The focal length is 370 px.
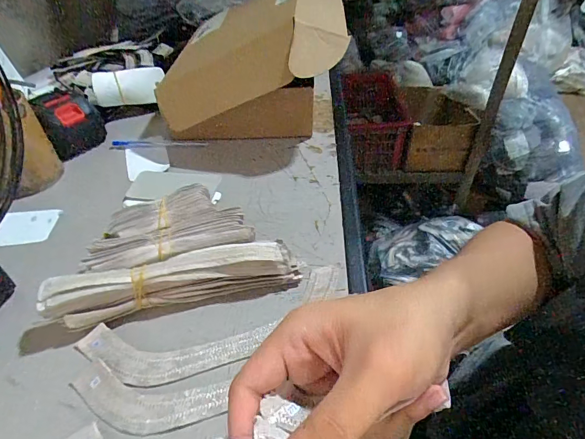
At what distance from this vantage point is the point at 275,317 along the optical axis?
0.31 meters

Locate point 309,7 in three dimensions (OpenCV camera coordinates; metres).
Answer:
(0.036, -0.439, 0.766)

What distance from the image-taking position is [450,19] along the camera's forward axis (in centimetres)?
194.5

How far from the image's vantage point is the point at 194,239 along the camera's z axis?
0.33m

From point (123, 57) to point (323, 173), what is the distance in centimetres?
42.0

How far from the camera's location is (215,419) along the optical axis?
25.0 centimetres

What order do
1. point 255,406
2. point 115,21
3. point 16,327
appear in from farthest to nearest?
1. point 115,21
2. point 16,327
3. point 255,406

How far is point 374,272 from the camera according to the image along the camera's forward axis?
3.430 ft

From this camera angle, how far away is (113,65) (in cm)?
61.6

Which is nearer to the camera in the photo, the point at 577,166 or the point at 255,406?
the point at 255,406

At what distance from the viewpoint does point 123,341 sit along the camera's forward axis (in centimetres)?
28.8

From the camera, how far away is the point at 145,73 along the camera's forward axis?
569 mm

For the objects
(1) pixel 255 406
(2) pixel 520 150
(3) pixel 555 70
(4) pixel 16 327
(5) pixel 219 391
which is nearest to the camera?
(1) pixel 255 406

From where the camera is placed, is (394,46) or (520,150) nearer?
(520,150)

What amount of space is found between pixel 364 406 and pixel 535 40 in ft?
7.21

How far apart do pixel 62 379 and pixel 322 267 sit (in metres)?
0.22

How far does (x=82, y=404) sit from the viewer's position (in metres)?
0.26

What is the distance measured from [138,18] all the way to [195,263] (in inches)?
25.48

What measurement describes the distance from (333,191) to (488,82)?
94.3 cm

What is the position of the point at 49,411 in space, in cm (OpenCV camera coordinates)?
(-17.1, 13.5, 26.0)

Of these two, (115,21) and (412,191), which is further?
(412,191)

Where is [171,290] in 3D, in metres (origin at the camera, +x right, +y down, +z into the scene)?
(-0.102, 0.060, 0.312)

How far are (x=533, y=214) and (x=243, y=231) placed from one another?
0.27m
